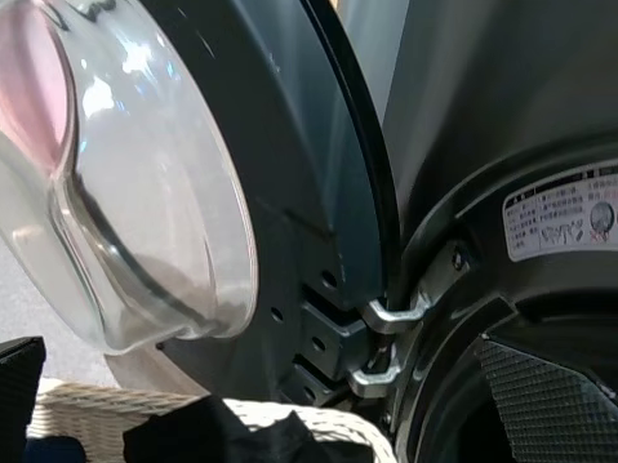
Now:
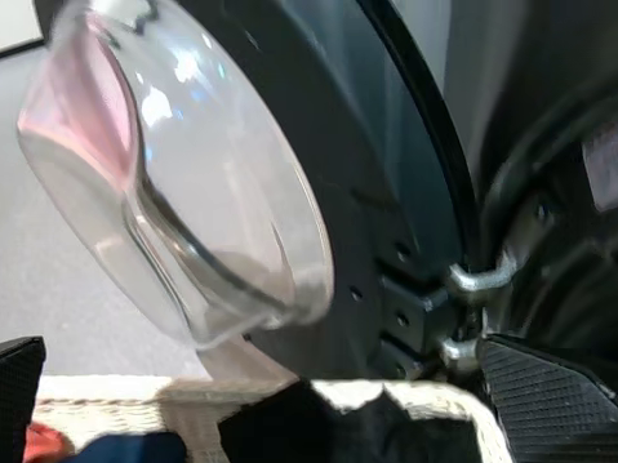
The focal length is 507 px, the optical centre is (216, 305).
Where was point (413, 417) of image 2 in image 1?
[318, 440]
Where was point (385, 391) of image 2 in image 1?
[293, 413]
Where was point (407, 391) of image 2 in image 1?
[313, 416]
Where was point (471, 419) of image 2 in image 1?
[370, 447]
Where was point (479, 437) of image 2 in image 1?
out of view
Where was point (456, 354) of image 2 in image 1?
[364, 383]
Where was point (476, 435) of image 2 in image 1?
out of view
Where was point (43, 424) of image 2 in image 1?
out of view
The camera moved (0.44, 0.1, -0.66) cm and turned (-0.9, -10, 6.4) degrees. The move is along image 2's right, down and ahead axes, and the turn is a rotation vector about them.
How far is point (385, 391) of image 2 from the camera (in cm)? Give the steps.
Same point in image 1: (293, 413)
Lens distortion: small
Without the rotation = (293, 413) rotated by (0.9, 10, -6.4) degrees = (398, 395)
Parallax in x = 398 - 385 = 13 px
Pixels from centre = 398 - 216 = 182 px
Depth = (focal length · move right - pixels from centre · move ahead) / parallax = (507 · 0.44 - 182 · (-0.66)) / 13 = (223.08 - (-120.12)) / 13 = 343.2 / 13 = 26.4 cm
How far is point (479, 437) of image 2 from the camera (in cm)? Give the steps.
Same point in image 1: out of view, so can't triangulate
Depth ≈ 25.4 cm
